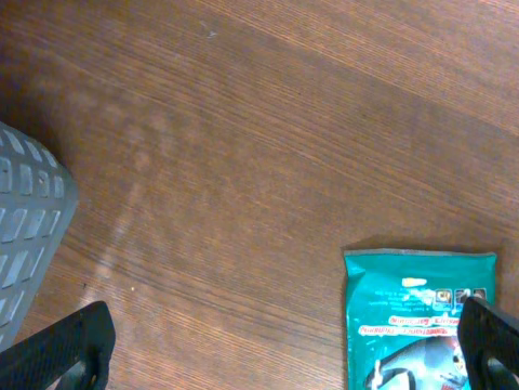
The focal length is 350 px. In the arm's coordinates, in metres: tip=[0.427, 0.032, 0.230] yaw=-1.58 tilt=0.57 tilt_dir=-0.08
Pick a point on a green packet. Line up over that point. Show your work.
Green packet: at (411, 286)
Where the gripper would land: (275, 258)
Error right in the picture ~ 0.124 m
Error up in the picture ~ -0.024 m
Picture right, in the arm's axes = (cos(yaw), sin(yaw)) = (cos(-1.58), sin(-1.58)) = (-0.009, -1.000)
Picture up, in the arm's axes = (-sin(yaw), cos(yaw)) = (1.000, -0.009)
Move = error right * picture right + error up * picture up = 0.124 * (-0.009, -1.000) + (-0.024) * (1.000, -0.009) = (-0.025, -0.124) m
Target = tip + move = (0.427, 0.032) + (-0.025, -0.124) = (0.402, -0.092) m
Length of the move = sqrt((-0.025)**2 + (-0.124)**2) = 0.126 m
Lined up before moving (within 0.02 m)? 0.126 >= 0.02, so no
